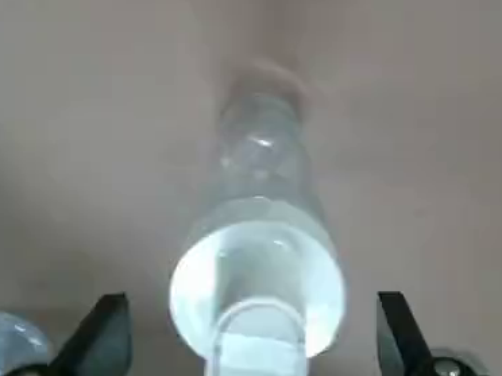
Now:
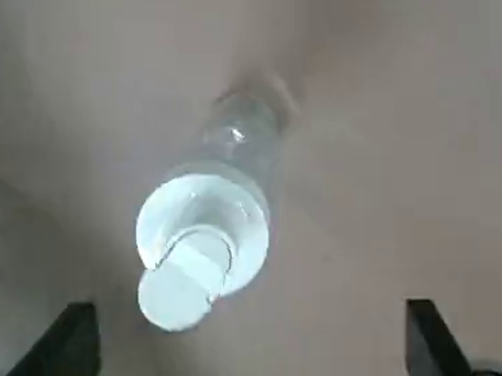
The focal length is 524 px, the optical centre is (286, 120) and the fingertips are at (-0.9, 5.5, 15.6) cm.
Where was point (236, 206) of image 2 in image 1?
[275, 246]
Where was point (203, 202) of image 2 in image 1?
[234, 259]
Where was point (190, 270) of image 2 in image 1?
[257, 363]
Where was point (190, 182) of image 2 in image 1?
[213, 242]
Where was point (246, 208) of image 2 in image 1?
[288, 242]
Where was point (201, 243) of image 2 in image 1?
[252, 322]
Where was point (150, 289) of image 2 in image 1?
out of view
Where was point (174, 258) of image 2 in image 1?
[231, 358]
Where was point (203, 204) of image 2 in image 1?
[234, 261]
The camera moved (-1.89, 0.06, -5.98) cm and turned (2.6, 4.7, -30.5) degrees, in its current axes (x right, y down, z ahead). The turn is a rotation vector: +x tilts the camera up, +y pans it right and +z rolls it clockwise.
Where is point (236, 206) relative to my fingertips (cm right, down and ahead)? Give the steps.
Same point in image 1: (275, 246)
Lens distortion: small
Without the rotation = (275, 246) rotated by (-2.6, -4.7, 30.5) degrees = (163, 237)
Parallax in x = 163 - 236 = -73 px
Pixels from centre = 163 - 286 = -123 px
Depth = (focal length × move right - pixels from centre × move ahead) / parallax = (524 × (-1.89) - (-123) × (-5.98)) / (-73) = (-990.36 - 735.54) / (-73) = -1725.9 / (-73) = 23.6 cm
Right of the camera = (x - centre x) × depth / focal length = (236 - 286) × 23.6 / 524 = -2.3 cm
Down from the camera = (y - centre y) × depth / focal length = (206 - 120) × 23.6 / 524 = 3.9 cm
From the fingertips = (right, down, depth) - fingertips = (-2.3, 3.9, 23.6) - (-0.9, 5.5, 15.6) = (-1.4, -1.6, 8.0) cm
Between the fingers? no
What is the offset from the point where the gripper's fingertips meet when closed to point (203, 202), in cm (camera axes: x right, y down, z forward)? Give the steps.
Same point in image 1: (234, 259)
Lens distortion: small
Without the rotation = (234, 259) rotated by (-2.6, -4.7, 30.5) degrees = (119, 228)
Parallax in x = 119 - 203 = -84 px
Pixels from centre = 119 - 286 = -167 px
Depth = (focal length × move right - pixels from centre × move ahead) / parallax = (524 × (-1.89) - (-167) × (-5.98)) / (-84) = (-990.36 - 998.66) / (-84) = -1989.02 / (-84) = 23.7 cm
Right of the camera = (x - centre x) × depth / focal length = (203 - 286) × 23.7 / 524 = -3.8 cm
Down from the camera = (y - centre y) × depth / focal length = (202 - 120) × 23.7 / 524 = 3.7 cm
From the fingertips = (right, down, depth) - fingertips = (-3.8, 3.7, 23.7) - (-0.9, 5.5, 15.6) = (-2.9, -1.8, 8.1) cm
Between the fingers? no
